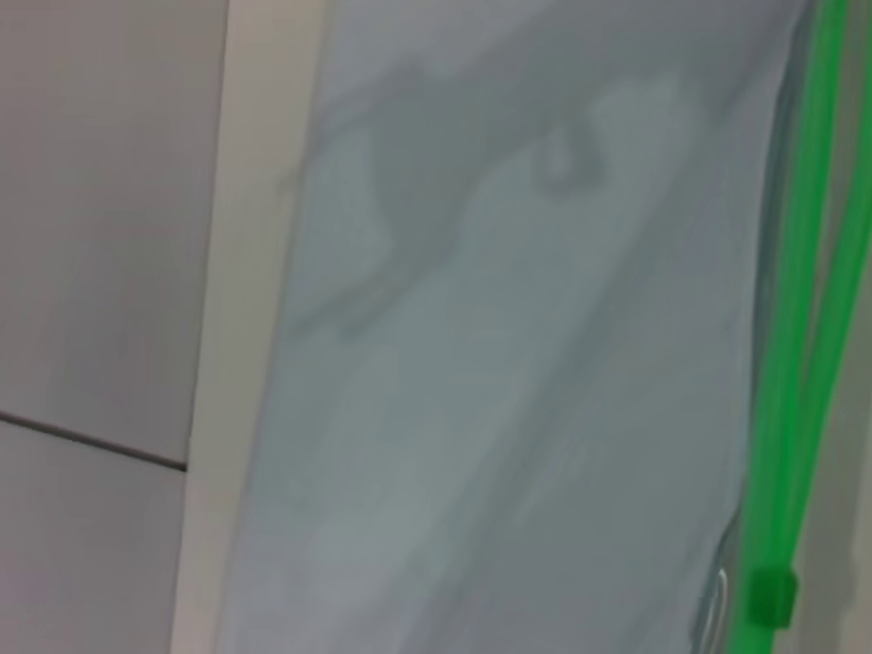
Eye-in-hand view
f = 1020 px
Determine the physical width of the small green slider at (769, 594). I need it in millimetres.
11 millimetres wide.
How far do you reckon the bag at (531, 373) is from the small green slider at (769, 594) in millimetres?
Around 103 millimetres, point to point.
